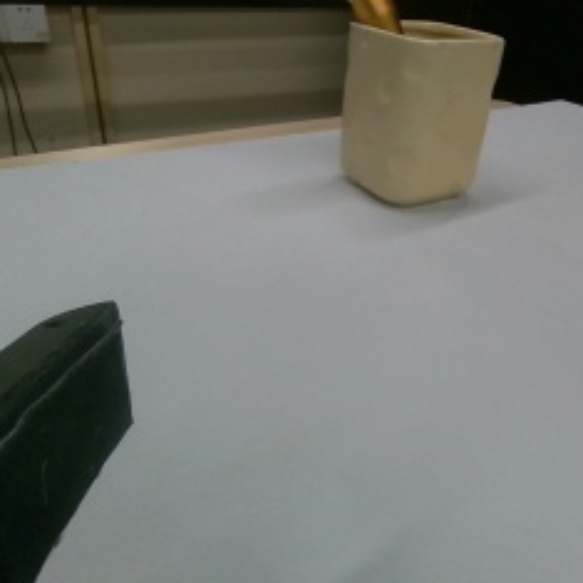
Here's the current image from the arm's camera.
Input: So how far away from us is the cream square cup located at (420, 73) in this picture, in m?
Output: Roughly 0.320 m from the viewpoint.
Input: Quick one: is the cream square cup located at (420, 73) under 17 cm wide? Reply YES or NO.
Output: YES
